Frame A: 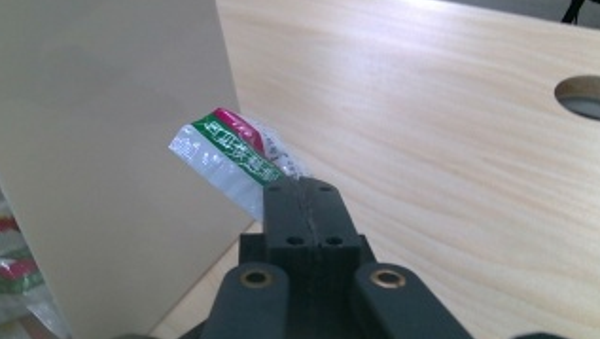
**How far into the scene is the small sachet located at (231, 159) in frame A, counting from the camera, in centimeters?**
12.1 centimetres

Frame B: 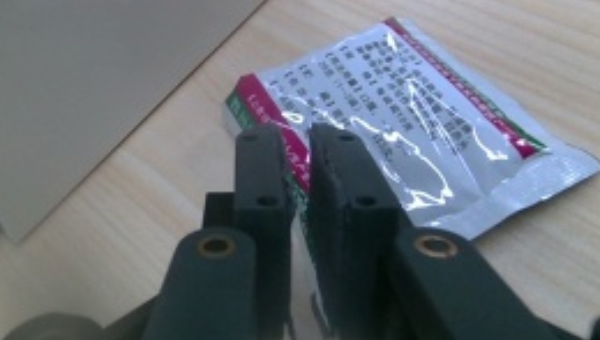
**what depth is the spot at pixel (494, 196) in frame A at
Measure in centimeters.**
24.6 centimetres

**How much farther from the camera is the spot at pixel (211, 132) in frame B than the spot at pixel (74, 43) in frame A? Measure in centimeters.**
3.5 centimetres

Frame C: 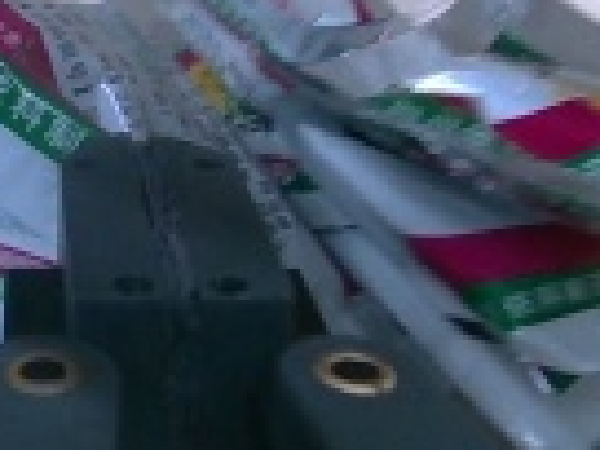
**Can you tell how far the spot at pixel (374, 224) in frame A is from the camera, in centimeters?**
23.8 centimetres

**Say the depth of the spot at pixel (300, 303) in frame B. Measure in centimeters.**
11.6 centimetres

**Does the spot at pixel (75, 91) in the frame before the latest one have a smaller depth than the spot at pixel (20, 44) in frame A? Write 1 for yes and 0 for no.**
0

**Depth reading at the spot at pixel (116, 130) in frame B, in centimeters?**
14.7 centimetres

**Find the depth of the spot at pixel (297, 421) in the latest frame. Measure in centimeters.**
7.2 centimetres

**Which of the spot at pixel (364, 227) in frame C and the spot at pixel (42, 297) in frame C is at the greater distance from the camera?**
the spot at pixel (364, 227) in frame C

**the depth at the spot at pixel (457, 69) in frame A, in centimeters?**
33.4 centimetres

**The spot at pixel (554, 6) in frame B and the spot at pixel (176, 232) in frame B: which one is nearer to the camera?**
the spot at pixel (176, 232) in frame B

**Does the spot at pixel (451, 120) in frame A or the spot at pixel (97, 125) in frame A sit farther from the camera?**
the spot at pixel (451, 120) in frame A

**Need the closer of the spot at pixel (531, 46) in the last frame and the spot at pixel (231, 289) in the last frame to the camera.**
the spot at pixel (231, 289) in the last frame

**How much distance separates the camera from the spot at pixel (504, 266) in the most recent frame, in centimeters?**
15.8 centimetres

